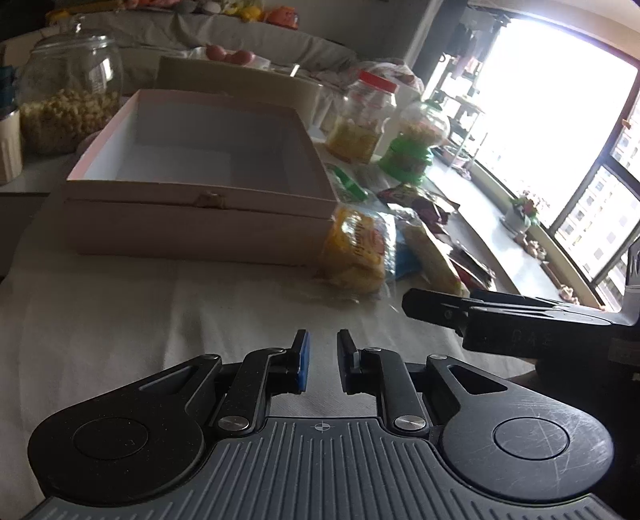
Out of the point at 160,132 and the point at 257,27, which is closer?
the point at 160,132

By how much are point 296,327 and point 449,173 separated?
297.9 centimetres

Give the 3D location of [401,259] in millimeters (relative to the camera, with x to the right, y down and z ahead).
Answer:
(78, -5, 283)

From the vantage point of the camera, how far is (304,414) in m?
0.159

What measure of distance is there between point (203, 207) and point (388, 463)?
17.9 cm

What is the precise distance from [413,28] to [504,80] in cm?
152.7

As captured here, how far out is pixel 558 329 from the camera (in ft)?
0.346

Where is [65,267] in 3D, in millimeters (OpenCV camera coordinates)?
(-185, 3, 159)

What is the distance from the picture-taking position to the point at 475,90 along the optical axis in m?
2.567

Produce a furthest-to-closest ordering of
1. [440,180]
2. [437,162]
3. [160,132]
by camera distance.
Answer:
1. [437,162]
2. [440,180]
3. [160,132]

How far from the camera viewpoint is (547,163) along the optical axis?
2.098 meters

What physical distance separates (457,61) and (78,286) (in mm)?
3325

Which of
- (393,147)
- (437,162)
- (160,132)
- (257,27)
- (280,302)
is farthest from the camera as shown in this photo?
(437,162)

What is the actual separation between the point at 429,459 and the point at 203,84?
1.324ft

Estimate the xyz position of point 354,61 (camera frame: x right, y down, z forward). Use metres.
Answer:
(0.228, -1.386, 1.698)

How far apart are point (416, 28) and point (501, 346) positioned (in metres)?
2.126

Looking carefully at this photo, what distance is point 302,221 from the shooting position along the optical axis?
21.5cm

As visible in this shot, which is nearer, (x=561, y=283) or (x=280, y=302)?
(x=280, y=302)

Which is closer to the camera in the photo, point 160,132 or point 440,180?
point 160,132

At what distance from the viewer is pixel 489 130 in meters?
2.611

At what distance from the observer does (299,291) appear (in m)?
0.229

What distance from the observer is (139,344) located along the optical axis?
0.150 meters

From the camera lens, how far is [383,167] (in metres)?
0.481
